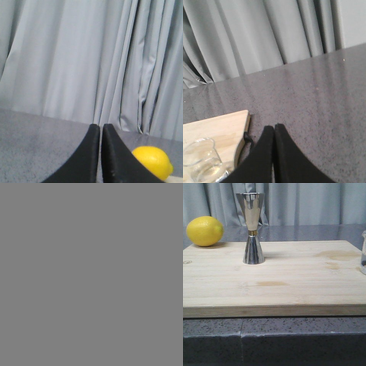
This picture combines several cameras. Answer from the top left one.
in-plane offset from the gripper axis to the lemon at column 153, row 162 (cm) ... right 10 and down 20
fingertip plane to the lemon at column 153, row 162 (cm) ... 19
